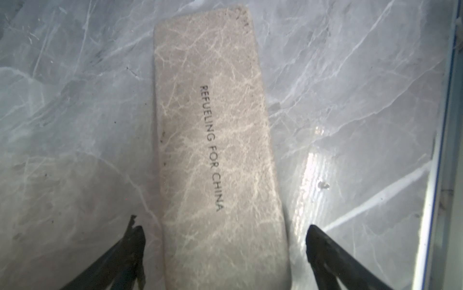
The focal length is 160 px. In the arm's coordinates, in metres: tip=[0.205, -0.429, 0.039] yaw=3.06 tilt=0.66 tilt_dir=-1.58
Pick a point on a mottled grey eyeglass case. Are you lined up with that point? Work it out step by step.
Mottled grey eyeglass case: pixel (225, 243)
Where the gripper would land if lowered vertically: (227, 234)
Error right in the image ≈ 0.000 m
Error up in the image ≈ -0.002 m
Image right, in the arm's axes = (cos(yaw), sin(yaw)) = (cos(3.06), sin(3.06)) = (-0.997, 0.082)
Image up, in the arm's axes = (-sin(yaw), cos(yaw)) = (-0.082, -0.997)
Move = error right × image right + error up × image up = 0.000 × (-0.997, 0.082) + (-0.002) × (-0.082, -0.997) = (0.000, 0.002) m
Target = tip + move = (0.205, -0.429) + (0.000, 0.002) = (0.205, -0.427) m
Distance to move = √(0.000² + 0.002²) = 0.002 m
Lined up (within 0.02 m)? 0.002 < 0.02, so yes
